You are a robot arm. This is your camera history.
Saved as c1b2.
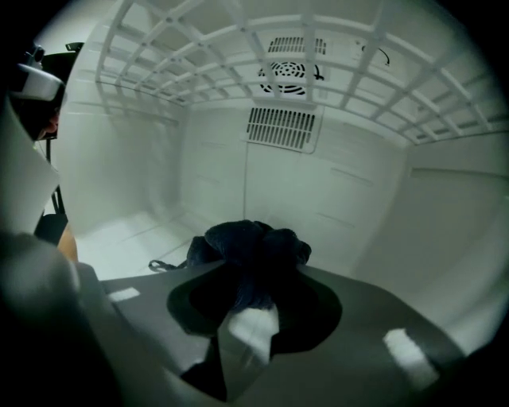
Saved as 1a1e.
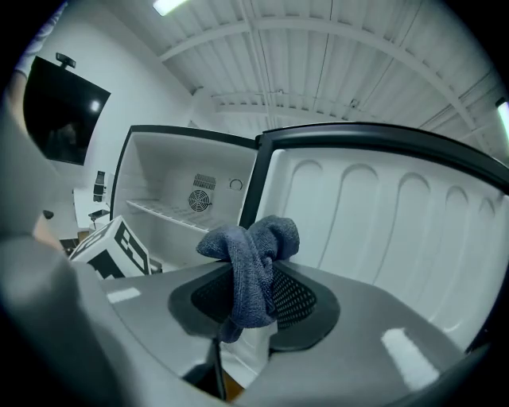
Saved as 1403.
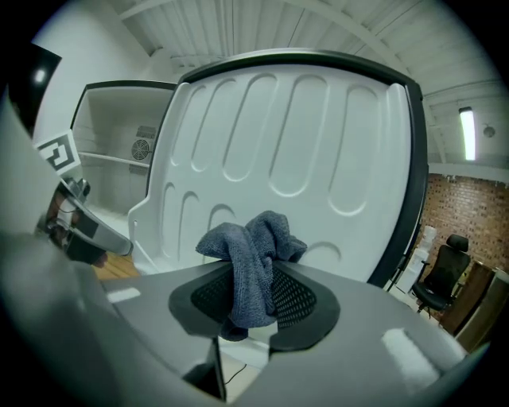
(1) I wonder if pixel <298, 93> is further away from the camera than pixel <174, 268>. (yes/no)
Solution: No.
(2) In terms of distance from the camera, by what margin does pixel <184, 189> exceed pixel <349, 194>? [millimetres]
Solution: 73
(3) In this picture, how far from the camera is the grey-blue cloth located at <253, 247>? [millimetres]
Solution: 97
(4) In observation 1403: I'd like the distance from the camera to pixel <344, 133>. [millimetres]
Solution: 93
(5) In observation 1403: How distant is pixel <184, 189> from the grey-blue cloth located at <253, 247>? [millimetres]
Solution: 142
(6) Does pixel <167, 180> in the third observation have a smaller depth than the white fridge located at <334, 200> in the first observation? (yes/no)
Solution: No.
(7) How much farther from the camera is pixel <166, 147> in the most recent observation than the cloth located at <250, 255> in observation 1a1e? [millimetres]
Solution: 81
